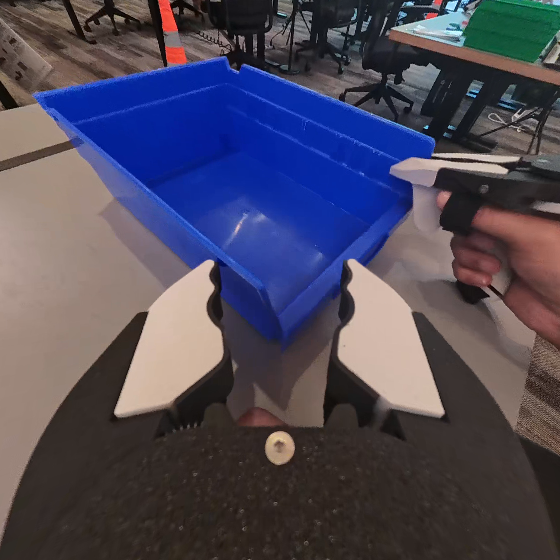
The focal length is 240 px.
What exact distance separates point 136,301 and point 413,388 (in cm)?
22.4

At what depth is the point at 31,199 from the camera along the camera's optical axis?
0.285 meters

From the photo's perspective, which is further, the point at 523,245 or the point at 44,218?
the point at 44,218

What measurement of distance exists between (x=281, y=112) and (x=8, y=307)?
1.077 feet

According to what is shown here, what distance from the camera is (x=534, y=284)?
0.569 feet

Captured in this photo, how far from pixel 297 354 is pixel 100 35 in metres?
4.802

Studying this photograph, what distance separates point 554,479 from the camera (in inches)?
7.38

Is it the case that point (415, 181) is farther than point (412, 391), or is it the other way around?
point (415, 181)

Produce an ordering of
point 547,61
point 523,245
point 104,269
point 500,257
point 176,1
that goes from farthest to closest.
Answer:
point 176,1
point 547,61
point 104,269
point 500,257
point 523,245

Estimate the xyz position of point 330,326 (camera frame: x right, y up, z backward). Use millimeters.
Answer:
(45, -41, -214)

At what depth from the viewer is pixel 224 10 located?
6.437 ft

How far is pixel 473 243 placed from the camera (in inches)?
7.87

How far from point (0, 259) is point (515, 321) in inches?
19.39

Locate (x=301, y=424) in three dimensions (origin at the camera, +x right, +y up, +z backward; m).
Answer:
(0.015, -0.101, -0.171)

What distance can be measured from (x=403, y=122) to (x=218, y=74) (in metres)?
2.459

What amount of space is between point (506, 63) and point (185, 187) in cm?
131.7

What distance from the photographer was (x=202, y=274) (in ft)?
0.365

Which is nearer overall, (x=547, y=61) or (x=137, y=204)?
(x=137, y=204)

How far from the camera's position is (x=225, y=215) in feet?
0.942

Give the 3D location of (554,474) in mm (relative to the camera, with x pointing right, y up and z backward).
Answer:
(216, -154, -189)

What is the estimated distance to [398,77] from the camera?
2038 mm

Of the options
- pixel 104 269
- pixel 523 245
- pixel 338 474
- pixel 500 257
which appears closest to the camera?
pixel 338 474

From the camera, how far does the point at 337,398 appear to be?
76 mm
